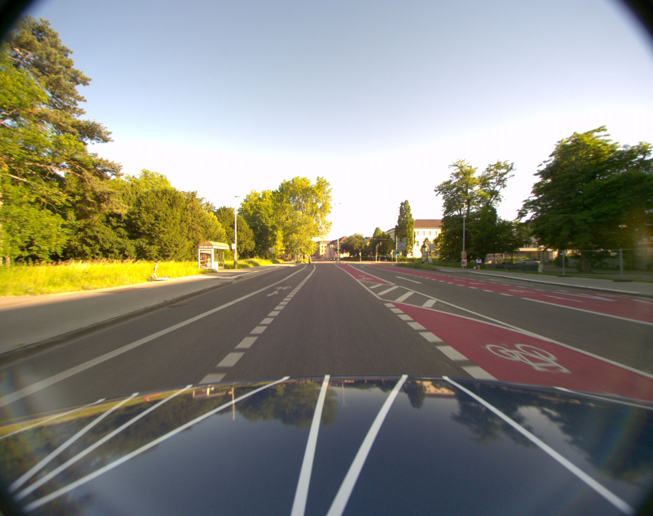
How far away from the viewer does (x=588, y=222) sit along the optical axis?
69.8ft

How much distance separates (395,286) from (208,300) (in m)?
8.80

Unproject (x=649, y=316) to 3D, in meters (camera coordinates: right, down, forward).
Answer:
(9.11, 1.59, 6.49)

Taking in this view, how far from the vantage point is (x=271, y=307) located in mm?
7752

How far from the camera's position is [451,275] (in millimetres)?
21251

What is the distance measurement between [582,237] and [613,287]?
14795 mm

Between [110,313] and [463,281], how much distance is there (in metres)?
17.5

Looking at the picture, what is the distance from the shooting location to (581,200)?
2290 cm

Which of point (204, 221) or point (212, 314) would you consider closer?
point (212, 314)

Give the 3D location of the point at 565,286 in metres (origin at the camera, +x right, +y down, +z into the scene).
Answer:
(13.93, 1.51, 13.43)

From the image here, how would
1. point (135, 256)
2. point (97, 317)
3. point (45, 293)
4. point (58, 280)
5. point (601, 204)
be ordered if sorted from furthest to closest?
point (135, 256), point (601, 204), point (58, 280), point (45, 293), point (97, 317)

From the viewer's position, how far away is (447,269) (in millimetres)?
29826

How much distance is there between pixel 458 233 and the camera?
127 ft

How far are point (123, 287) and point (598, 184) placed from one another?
3784cm

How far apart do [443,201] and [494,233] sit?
47.0 feet

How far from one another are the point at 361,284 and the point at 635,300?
11424mm

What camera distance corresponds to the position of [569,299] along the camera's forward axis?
9.07m

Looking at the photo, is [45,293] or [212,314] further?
[45,293]

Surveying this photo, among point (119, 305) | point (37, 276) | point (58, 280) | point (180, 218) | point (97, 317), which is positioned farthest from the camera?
point (180, 218)

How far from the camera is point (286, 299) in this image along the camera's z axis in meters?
9.13

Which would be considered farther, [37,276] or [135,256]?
[135,256]

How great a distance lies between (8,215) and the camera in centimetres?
1359

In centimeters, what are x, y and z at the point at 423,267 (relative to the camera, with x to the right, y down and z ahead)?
(1354, 93, 3231)
